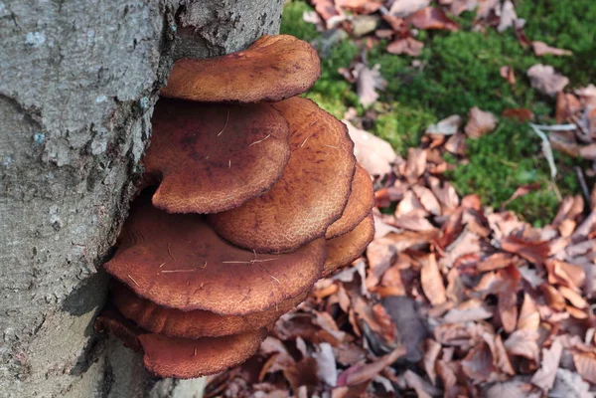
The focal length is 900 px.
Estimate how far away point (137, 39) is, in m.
0.580
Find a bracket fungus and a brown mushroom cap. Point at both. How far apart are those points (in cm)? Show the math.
Bracket fungus: pixel (235, 211), depth ≈ 68.4 cm
Brown mushroom cap: pixel (207, 266), depth ≈ 66.9 cm
Offset in the image plane ≈ 4.5 cm
Depth offset = 68.4 - 66.9 = 1.5 cm
Distance = √(offset in the image plane² + depth offset²) = √(4.5² + 1.5²) = 4.7 cm
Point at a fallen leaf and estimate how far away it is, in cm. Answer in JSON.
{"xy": [369, 368], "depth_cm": 103.7}
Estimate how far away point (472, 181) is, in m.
1.266
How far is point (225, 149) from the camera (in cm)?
66.8
